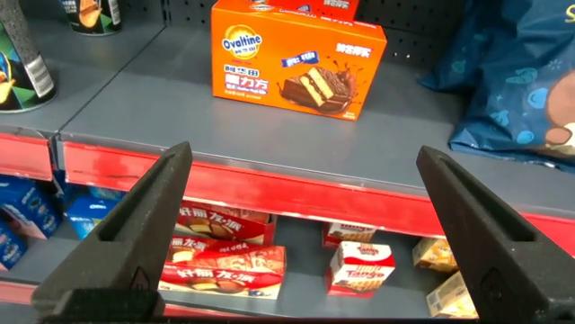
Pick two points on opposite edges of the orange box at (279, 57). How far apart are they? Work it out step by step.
Actual size ≈ 18.8 cm
Edges: (212, 45), (374, 74)
Size in pixels = √((374 − 212)² + (74 − 45)²) = 165 px
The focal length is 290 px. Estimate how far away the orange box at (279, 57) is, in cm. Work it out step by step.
Distance from the camera = focal length × actual size / size in pixels = 290 × 18.8 / 165 = 33.0 cm
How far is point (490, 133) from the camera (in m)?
0.35
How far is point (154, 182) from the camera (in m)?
0.10
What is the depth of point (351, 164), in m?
0.32
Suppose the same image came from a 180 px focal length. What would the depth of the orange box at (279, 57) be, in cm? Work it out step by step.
Distance from the camera = focal length × actual size / size in pixels = 180 × 18.8 / 165 = 20.5 cm
